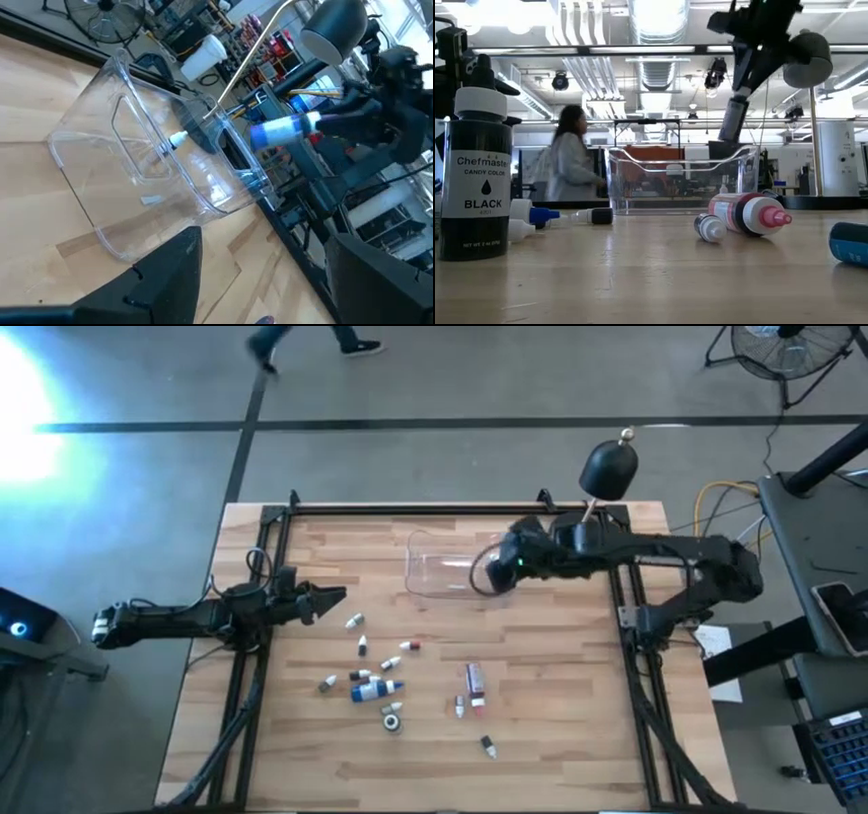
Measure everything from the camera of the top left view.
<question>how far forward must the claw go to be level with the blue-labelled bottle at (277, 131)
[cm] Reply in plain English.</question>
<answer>It's 32.7 cm.</answer>
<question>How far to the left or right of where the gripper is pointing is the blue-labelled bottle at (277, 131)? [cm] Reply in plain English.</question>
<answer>Best guess: 4.1 cm to the right.</answer>
